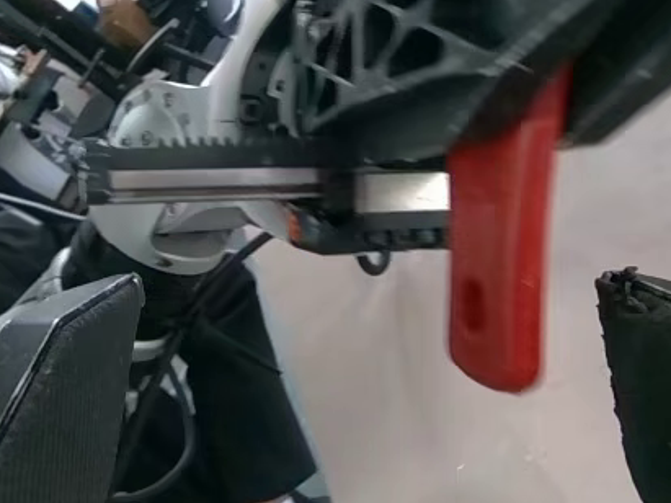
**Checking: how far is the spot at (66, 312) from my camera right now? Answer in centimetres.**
7.8 centimetres.

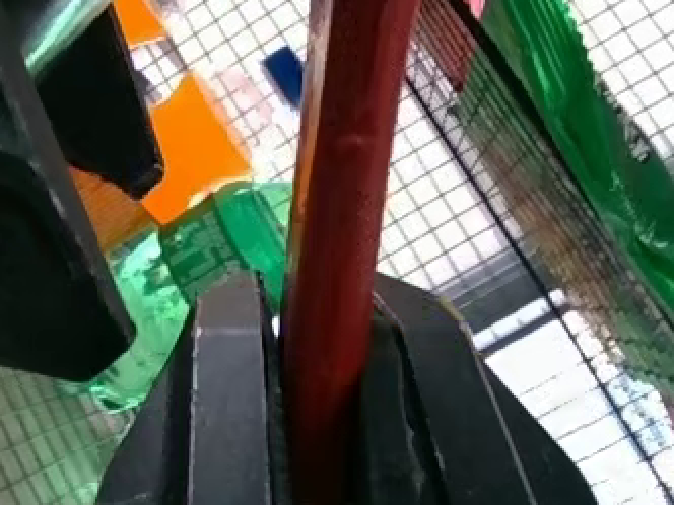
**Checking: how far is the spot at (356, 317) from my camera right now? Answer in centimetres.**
7.4 centimetres.

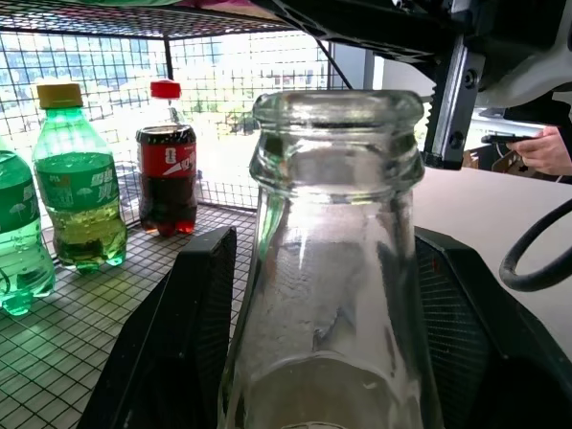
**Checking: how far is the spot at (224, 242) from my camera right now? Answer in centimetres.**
8.9 centimetres.

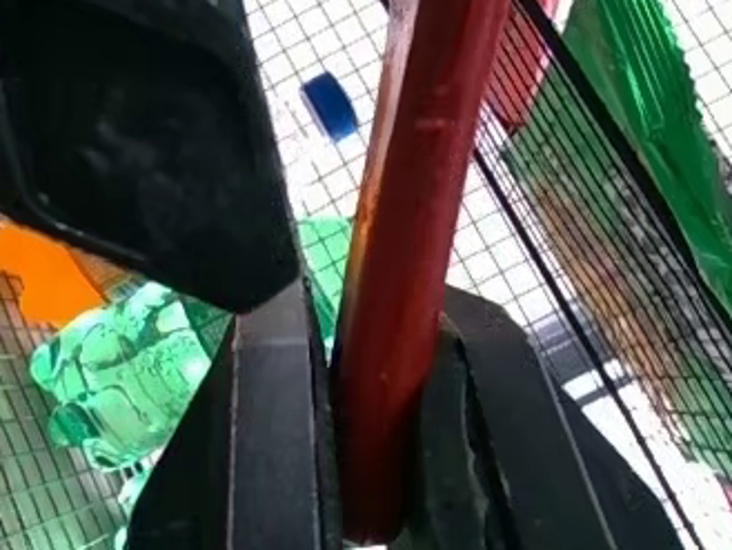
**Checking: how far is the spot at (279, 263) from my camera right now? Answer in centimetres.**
6.3 centimetres.

